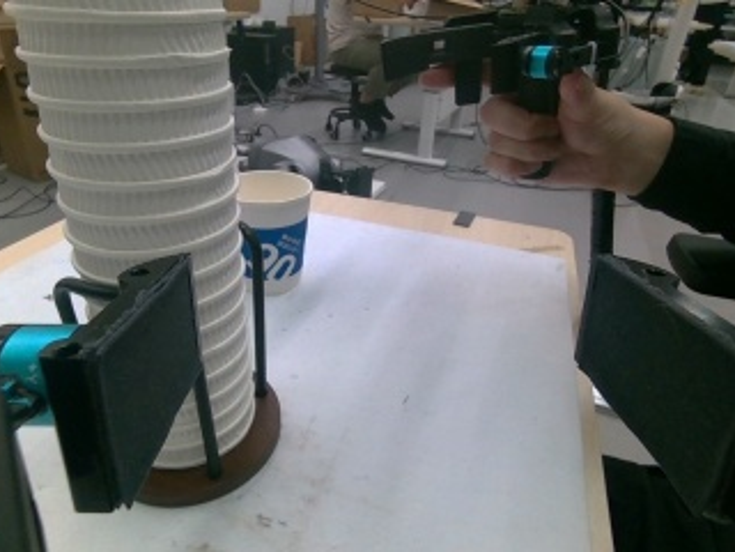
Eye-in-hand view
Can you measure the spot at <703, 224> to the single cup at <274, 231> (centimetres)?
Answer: 32.5 centimetres
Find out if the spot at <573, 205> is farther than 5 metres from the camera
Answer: No
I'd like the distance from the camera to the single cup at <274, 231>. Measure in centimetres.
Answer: 40.2 centimetres
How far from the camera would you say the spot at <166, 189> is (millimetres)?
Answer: 192 millimetres
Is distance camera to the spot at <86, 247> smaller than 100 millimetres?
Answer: No
